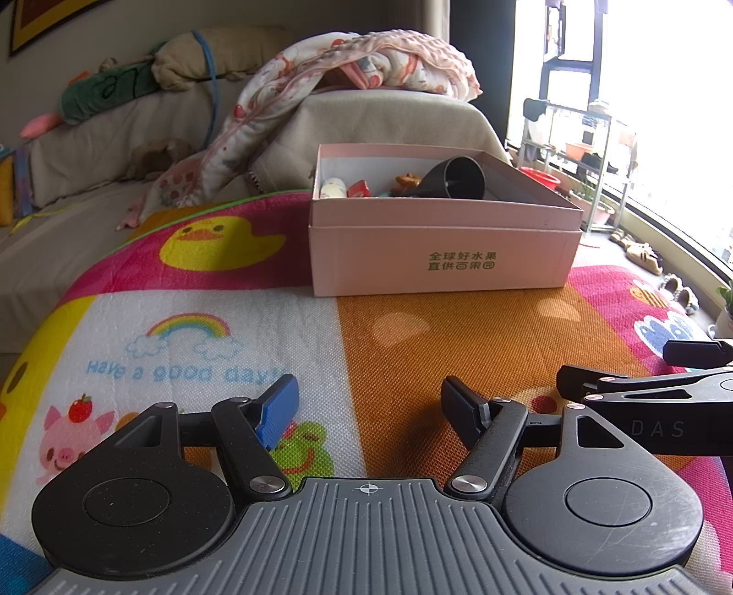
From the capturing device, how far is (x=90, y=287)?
0.223 meters

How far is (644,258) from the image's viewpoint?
1.433 m

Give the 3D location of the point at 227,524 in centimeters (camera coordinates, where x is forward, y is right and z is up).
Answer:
(4.7, -2.5, -3.9)

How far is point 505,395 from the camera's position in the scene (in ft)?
0.531

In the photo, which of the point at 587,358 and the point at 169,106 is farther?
the point at 169,106

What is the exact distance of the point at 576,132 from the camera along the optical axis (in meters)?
2.039

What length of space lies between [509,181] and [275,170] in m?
0.273

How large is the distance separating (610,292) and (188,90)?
1.115 meters

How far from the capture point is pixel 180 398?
14.9 cm

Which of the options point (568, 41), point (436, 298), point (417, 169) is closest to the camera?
point (436, 298)

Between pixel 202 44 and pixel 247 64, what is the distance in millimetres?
167

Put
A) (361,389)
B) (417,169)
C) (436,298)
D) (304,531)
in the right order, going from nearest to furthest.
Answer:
(304,531) → (361,389) → (436,298) → (417,169)

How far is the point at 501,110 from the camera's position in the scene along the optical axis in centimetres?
90.2

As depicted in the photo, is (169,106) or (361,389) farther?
(169,106)

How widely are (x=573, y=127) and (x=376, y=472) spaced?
9.352ft

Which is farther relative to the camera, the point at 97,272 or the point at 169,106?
the point at 169,106

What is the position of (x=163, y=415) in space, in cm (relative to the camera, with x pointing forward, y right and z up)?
(8.0, -5.7, -3.2)

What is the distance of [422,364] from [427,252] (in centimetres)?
7.3

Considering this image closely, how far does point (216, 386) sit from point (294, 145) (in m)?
0.327

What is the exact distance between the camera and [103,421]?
0.419 ft

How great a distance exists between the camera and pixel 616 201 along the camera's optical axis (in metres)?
1.776

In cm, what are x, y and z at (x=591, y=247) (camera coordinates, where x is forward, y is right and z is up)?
(31.5, 24.6, 6.0)

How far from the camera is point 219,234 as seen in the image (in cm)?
30.7
